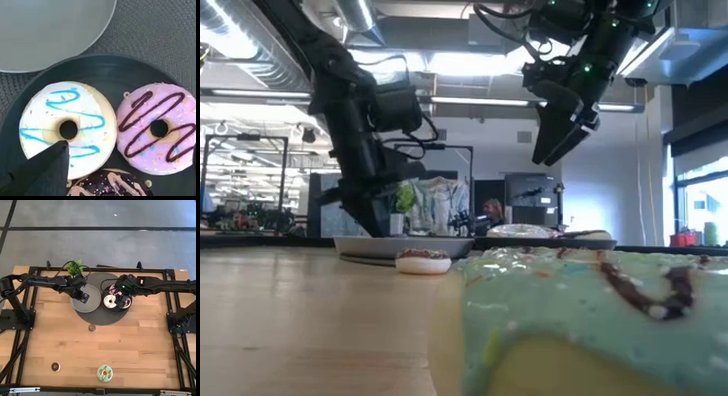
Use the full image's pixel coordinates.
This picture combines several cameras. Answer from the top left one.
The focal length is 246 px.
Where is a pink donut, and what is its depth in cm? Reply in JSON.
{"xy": [161, 129], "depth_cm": 22.2}
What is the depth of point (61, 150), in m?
0.094
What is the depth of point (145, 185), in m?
0.213
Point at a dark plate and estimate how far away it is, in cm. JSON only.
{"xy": [11, 133], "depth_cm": 21.5}
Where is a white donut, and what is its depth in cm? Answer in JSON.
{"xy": [68, 129], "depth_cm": 20.8}
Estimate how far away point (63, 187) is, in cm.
9.3
